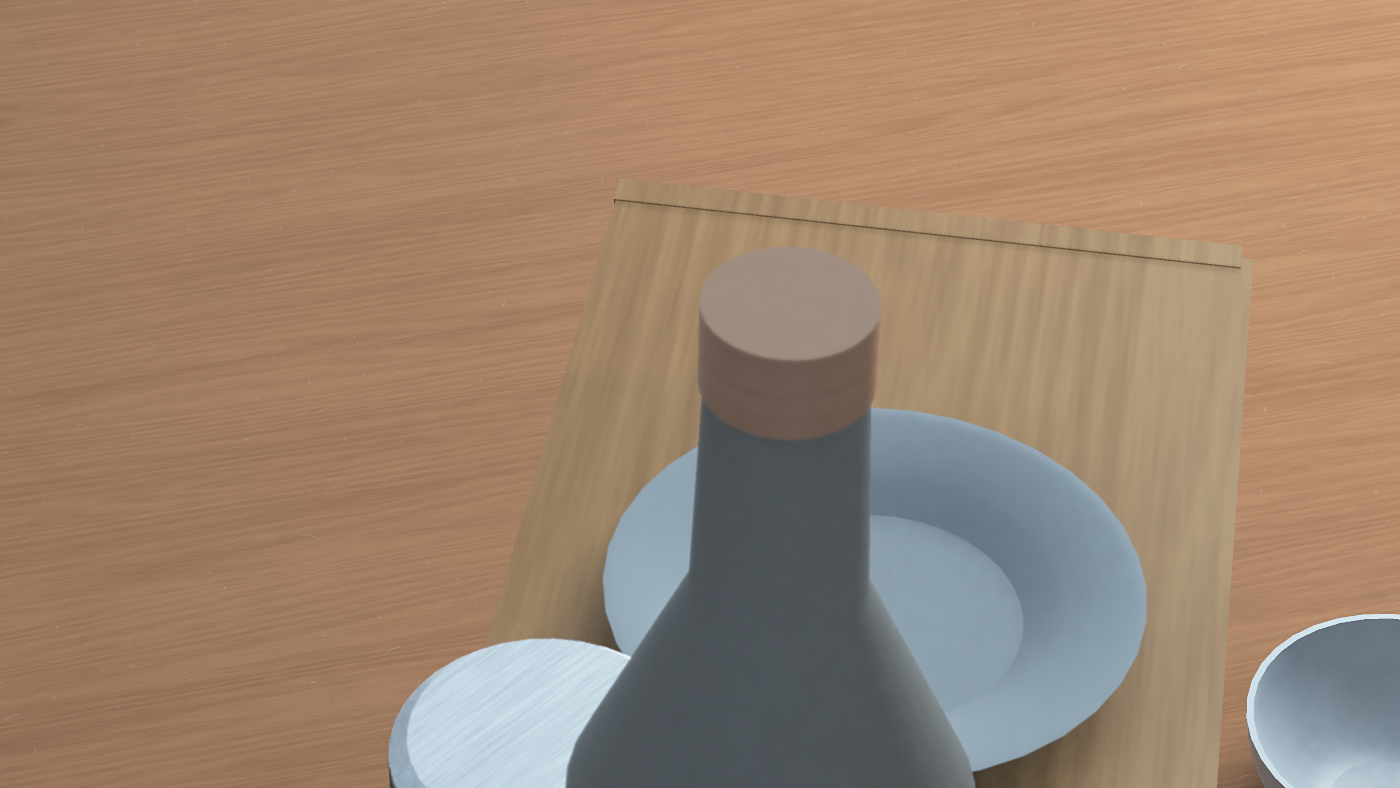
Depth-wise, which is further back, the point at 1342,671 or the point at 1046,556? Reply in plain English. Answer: The point at 1342,671 is more distant.
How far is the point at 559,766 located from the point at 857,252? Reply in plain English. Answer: I'd say 364 millimeters.
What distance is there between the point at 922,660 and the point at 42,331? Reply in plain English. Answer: About 980 millimeters.
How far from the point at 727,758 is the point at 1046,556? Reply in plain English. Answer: Roughly 359 millimeters.
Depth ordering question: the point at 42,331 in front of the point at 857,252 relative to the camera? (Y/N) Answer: N
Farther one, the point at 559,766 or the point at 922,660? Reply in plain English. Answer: My answer is the point at 922,660.
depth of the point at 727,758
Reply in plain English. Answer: I'd say 635 millimeters.
